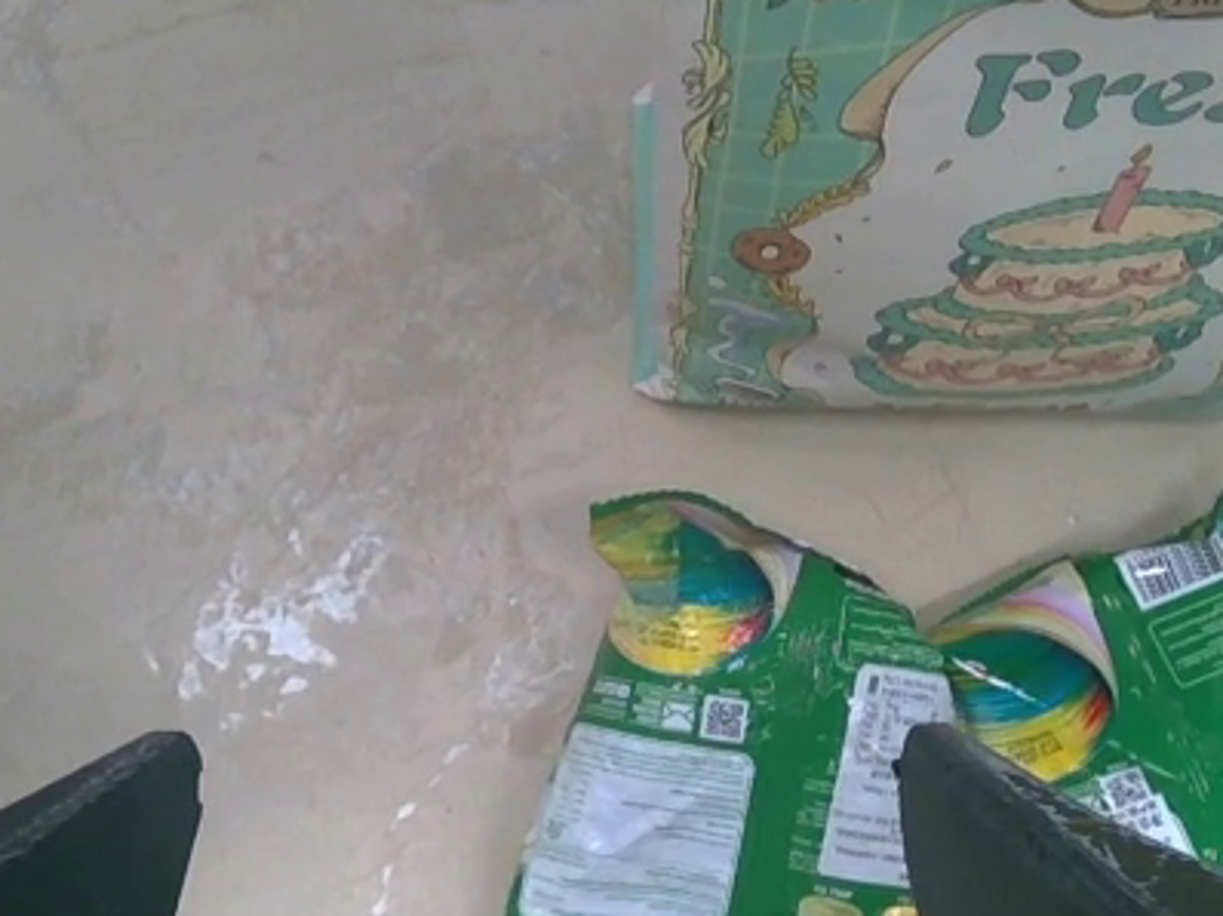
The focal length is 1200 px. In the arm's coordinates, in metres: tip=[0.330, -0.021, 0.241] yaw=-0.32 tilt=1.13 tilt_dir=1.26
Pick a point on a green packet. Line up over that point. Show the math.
Green packet: pixel (1172, 680)
Where the gripper would land: (578, 846)
Gap right in the picture ≈ 0.175 m
Gap up in the picture ≈ 0.047 m
Picture right, in the arm's axes = (cos(yaw), sin(yaw)) = (cos(-0.32), sin(-0.32)) = (0.949, -0.315)
Picture up, in the arm's axes = (-sin(yaw), cos(yaw)) = (0.315, 0.949)
Move = gap right · picture right + gap up · picture up = 0.175 · (0.949, -0.315) + 0.047 · (0.315, 0.949) = (0.181, -0.011) m
Target = tip + move = (0.330, -0.021) + (0.181, -0.011) = (0.511, -0.032) m
Distance to move = √(0.181² + (-0.011)²) = 0.181 m
Already lined up (within 0.02 m)? 0.181 ≥ 0.02, so no
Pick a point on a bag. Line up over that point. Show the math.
Bag: pixel (1058, 106)
Where the gripper would land: (578, 846)
Gap right in the picture ≈ 0.098 m
Gap up in the picture ≈ 0.135 m
Picture right, in the arm's axes = (cos(yaw), sin(yaw)) = (cos(-0.32), sin(-0.32)) = (0.949, -0.315)
Picture up, in the arm's axes = (-sin(yaw), cos(yaw)) = (0.315, 0.949)
Move = gap right · picture right + gap up · picture up = 0.098 · (0.949, -0.315) + 0.135 · (0.315, 0.949) = (0.136, 0.097) m
Target = tip + move = (0.330, -0.021) + (0.136, 0.097) = (0.466, 0.076) m
Distance to move = √(0.136² + 0.097²) = 0.167 m
Already lined up (within 0.02 m)? 0.167 ≥ 0.02, so no
